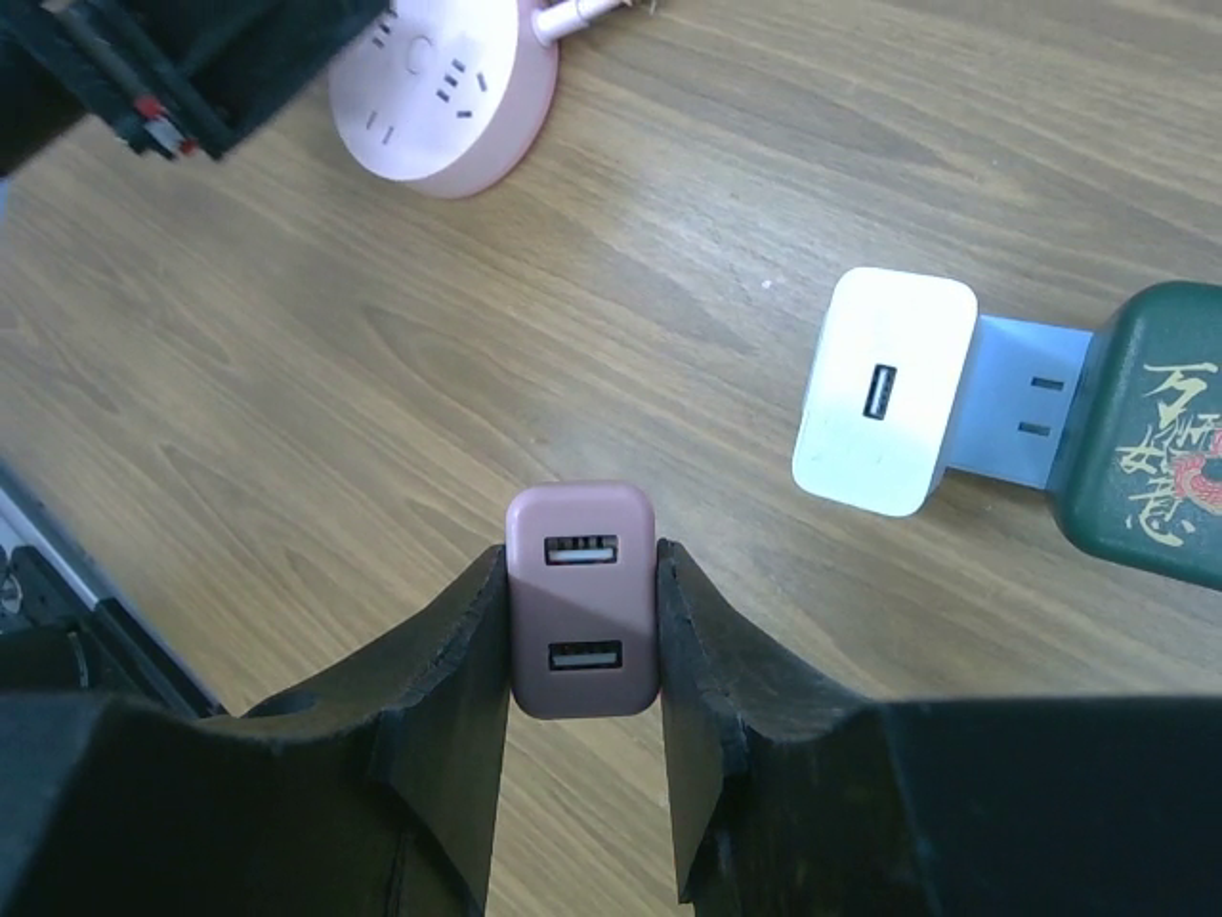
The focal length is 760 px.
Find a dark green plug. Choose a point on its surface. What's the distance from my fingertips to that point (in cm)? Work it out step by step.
Where the fingertips would meet: at (588, 562), depth ≈ 14.9 cm
Dark green plug: at (1135, 488), depth ≈ 14.6 cm
Forward = object depth - fingertip depth = 14.6 - 14.9 = -0.3 cm
Right of the fingertips ≈ 10.7 cm
Down from the fingertips ≈ -1.5 cm
Total distance = √(forward² + right² + down²) = √((-0.3)² + 10.7² + (-1.5)²) = 10.8 cm
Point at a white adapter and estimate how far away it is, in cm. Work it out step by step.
Location: (927, 386)
Edges: (903, 514), (969, 289)
Span in the image = √((969 - 903)² + (514 - 289)²) = 234 px
Actual span ≈ 5.1 cm
Distance = focal length × actual span / span in the image = 760 × 5.1 / 234 = 16.6 cm
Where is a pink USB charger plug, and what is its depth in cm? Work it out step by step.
Location: (579, 539)
Edges: (510, 602), (653, 597)
Span in the image = √((653 - 510)² + (602 - 597)²) = 143 px
Actual span ≈ 2.4 cm
Distance = focal length × actual span / span in the image = 760 × 2.4 / 143 = 12.8 cm
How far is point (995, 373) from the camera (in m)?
0.209
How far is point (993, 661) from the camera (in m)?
0.237
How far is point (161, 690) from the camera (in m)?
0.443
